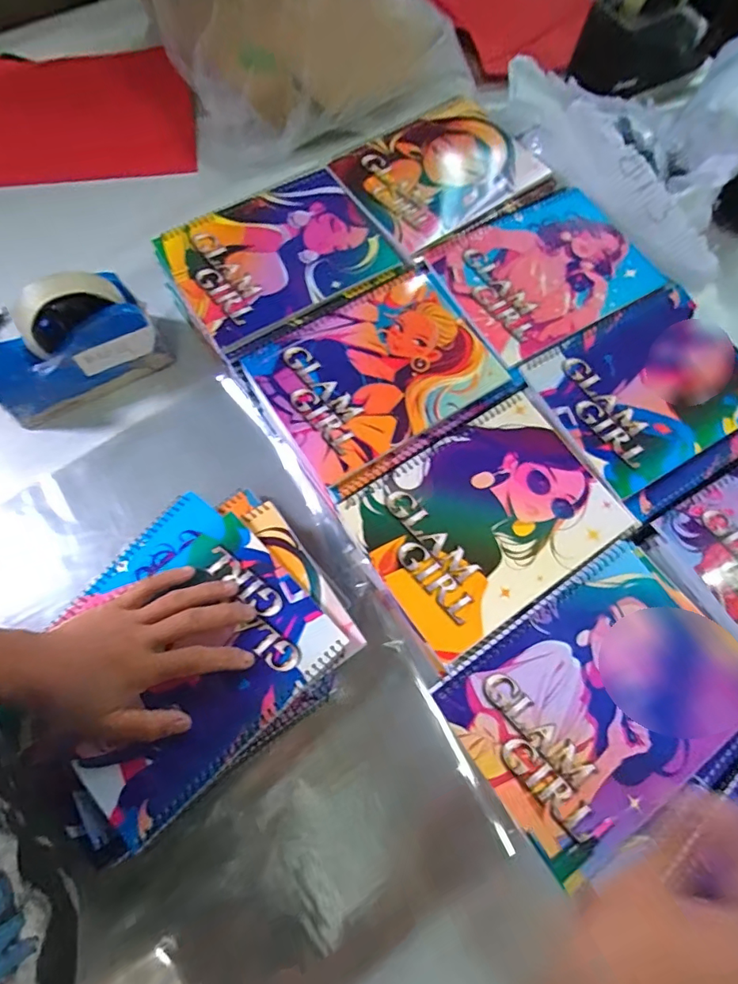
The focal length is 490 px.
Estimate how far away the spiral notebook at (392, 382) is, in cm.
43.9
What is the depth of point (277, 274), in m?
0.473
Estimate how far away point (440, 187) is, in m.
0.522
